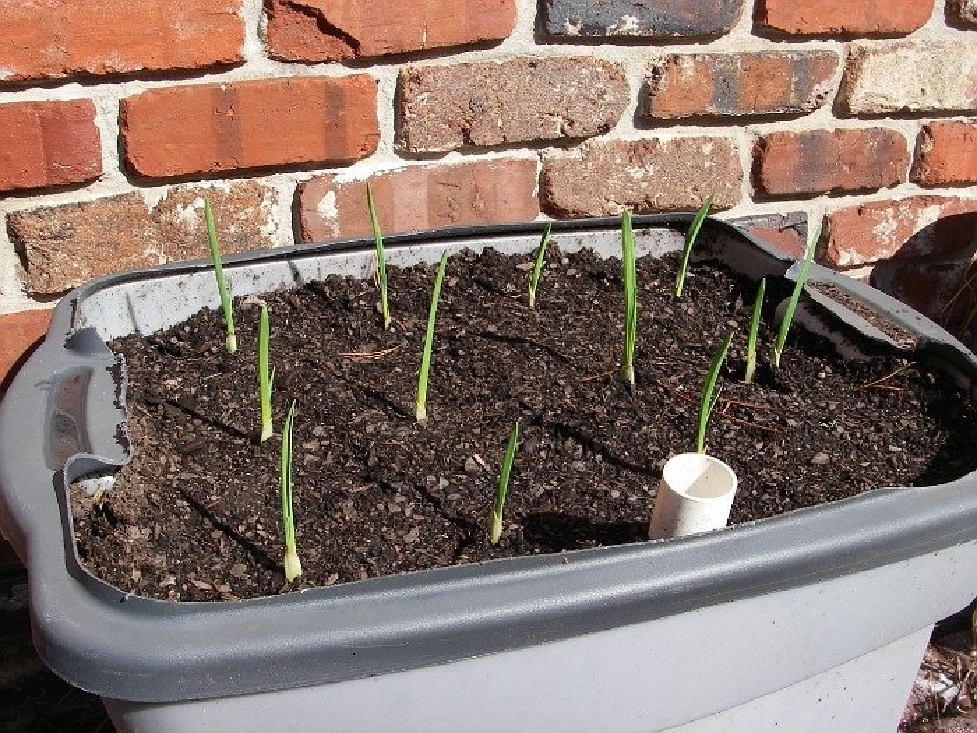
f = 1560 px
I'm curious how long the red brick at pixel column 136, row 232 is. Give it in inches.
8.0 inches
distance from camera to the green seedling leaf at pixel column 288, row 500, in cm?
87.5 centimeters
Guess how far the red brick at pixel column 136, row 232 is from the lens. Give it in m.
1.237 meters
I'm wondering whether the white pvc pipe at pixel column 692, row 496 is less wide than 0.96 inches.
No
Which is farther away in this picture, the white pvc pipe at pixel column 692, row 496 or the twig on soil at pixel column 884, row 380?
The twig on soil
